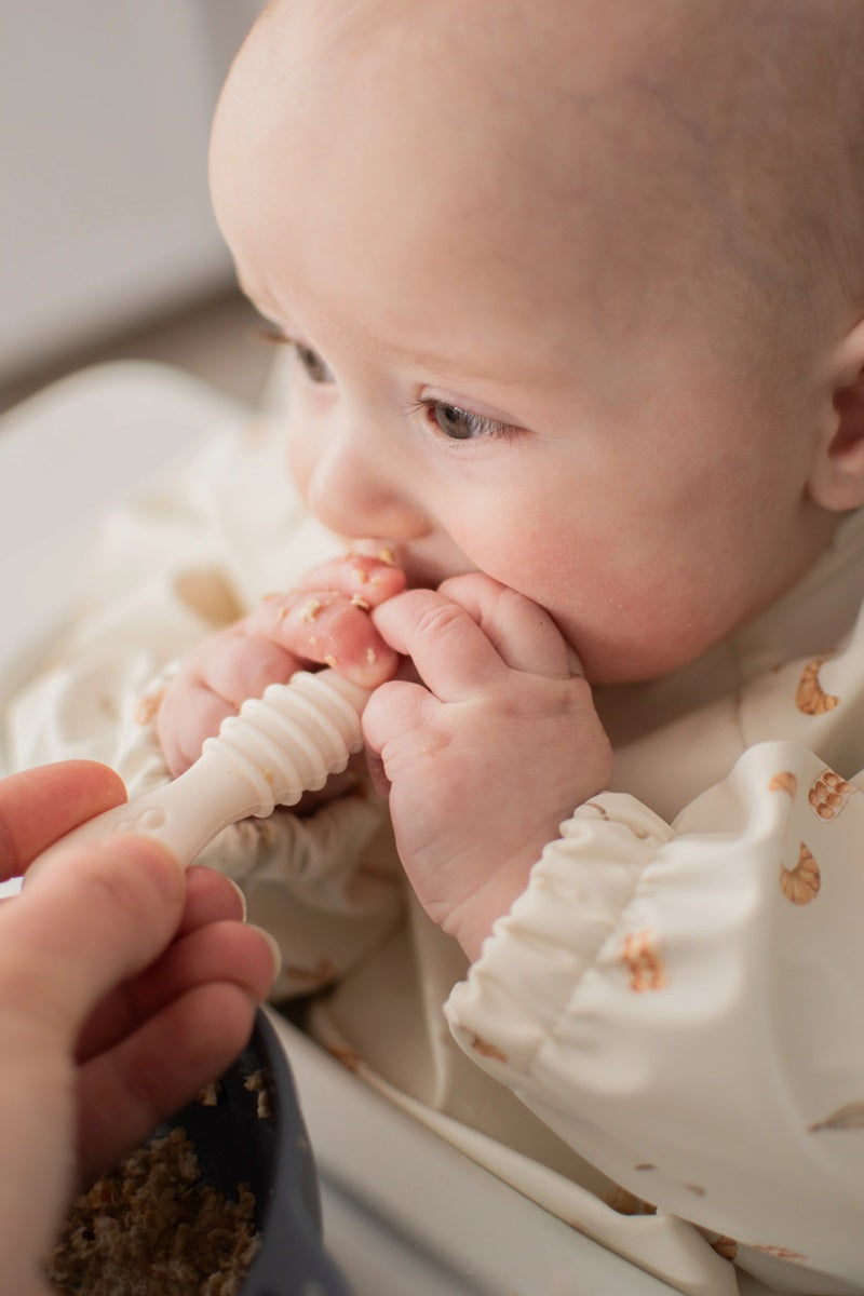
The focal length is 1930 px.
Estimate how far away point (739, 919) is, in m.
0.380
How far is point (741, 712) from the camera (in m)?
0.459
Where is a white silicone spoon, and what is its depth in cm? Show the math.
Position in the image: (247, 766)
Endpoints: (40, 856), (367, 693)
Apparent size = √((367 − 40)² + (856 − 693)²) = 365 px
Actual size ≈ 7.5 cm
Depth = focal length × actual size / apparent size = 1930 × 7.5 / 365 = 39.7 cm
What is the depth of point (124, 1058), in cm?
34.7
